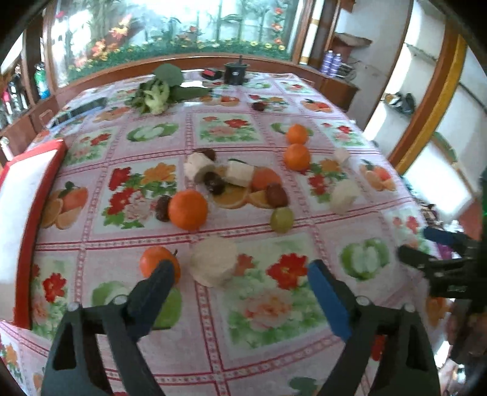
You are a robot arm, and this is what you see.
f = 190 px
Q1. Which fits the blank to make this false, farther from or closer to: 'the lone dark fruit at <259, 106> is ___ the camera than the pale chunk'?
[A] closer to [B] farther from
A1. A

Q2. Picture a shutter sliding down over the image from the top. Which gets covered first: the lone dark fruit at <259, 106> or the pale chunk?
[A] the pale chunk [B] the lone dark fruit
A2. B

Q3. If a horizontal line swept up the image from its bottom edge, which would it touch first, the lone dark fruit at <259, 106> or the pale chunk?
[A] the pale chunk [B] the lone dark fruit
A3. A

Q4. Which fits the blank to make this true, closer to or farther from: 'the pale chunk is ___ the camera than the lone dark fruit at <259, 106>'?
[A] closer to [B] farther from
A4. A

